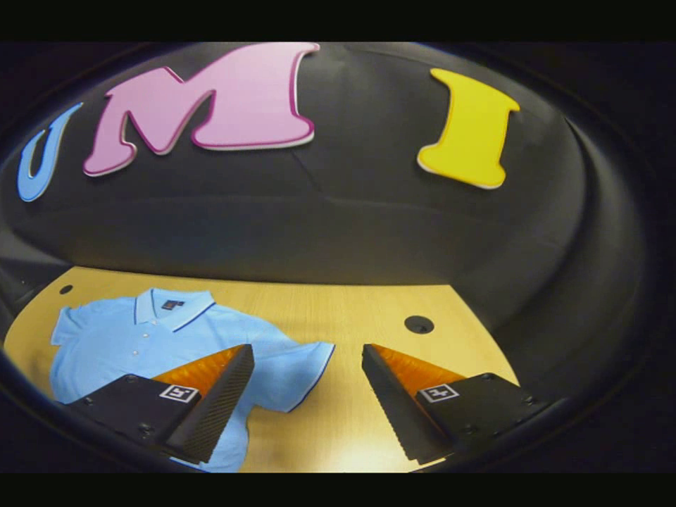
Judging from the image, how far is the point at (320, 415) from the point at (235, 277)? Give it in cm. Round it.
34 cm
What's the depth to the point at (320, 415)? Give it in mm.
205 mm
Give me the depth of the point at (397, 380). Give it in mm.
93 mm
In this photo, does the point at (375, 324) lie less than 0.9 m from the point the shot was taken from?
yes
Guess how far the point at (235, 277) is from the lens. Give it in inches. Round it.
17 in
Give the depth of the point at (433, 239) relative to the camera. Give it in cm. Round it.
40 cm
